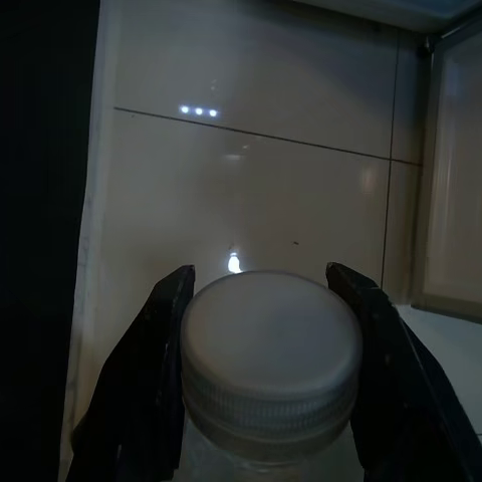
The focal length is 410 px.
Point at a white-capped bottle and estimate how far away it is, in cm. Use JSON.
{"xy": [270, 351], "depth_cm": 7.0}
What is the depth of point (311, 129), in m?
0.78
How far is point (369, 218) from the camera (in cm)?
80.6
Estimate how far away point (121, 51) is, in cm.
65.0
